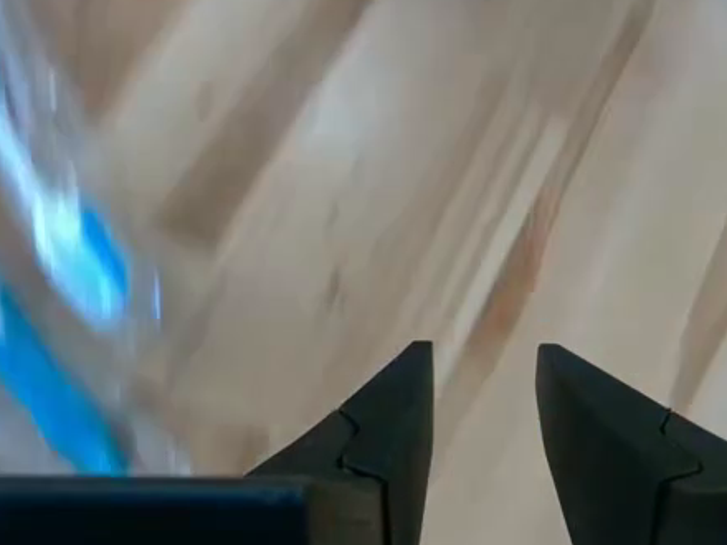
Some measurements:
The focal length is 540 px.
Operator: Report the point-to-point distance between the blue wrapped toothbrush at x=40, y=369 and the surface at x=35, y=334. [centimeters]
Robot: Roughly 0.9cm.
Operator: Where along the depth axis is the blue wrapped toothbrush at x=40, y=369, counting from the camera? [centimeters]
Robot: The depth is 15.3cm.
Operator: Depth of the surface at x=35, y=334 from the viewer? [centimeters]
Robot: Around 15.3cm.
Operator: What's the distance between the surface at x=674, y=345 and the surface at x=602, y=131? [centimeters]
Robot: 10.0cm or so.
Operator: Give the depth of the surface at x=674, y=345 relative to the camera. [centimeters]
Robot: Estimated at 22.1cm.
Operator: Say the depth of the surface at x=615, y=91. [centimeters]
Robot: 21.3cm.
